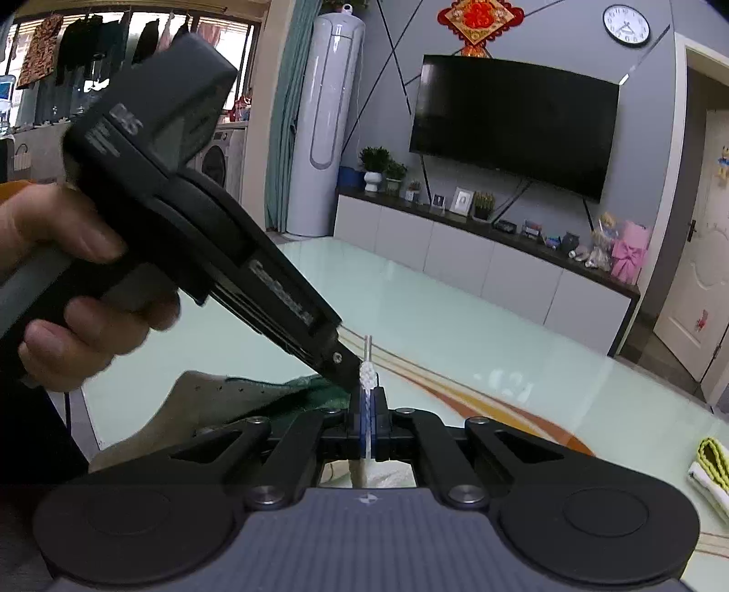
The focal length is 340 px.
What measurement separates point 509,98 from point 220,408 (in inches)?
88.65

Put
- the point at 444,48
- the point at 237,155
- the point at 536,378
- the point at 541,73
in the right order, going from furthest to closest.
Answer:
the point at 237,155
the point at 444,48
the point at 541,73
the point at 536,378

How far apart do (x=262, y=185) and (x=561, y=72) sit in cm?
232.2

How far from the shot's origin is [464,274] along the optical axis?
201.9 centimetres

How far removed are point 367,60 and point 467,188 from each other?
1389mm

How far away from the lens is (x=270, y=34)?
2058 millimetres

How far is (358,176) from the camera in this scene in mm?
2507

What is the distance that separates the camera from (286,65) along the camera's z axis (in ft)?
6.911

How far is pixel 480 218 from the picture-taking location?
2134 mm

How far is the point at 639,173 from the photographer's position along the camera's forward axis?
4.759 feet

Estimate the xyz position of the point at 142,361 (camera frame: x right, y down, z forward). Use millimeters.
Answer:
(-321, 66, 415)

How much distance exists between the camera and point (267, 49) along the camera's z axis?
6.953ft

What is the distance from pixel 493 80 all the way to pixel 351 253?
68.28 inches

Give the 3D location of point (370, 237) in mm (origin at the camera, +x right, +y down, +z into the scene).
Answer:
(27, -541, 2343)

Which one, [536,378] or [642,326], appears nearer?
[536,378]

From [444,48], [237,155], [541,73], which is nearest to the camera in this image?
[541,73]

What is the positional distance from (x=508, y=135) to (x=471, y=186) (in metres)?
0.461

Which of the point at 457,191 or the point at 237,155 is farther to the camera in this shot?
the point at 237,155

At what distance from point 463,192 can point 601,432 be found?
79.52 inches

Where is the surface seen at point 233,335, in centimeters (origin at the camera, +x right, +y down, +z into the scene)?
(-21.1, 3.2, 51.7)

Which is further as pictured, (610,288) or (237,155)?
(237,155)

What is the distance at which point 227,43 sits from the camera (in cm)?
273.9

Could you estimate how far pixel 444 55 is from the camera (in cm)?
180.9
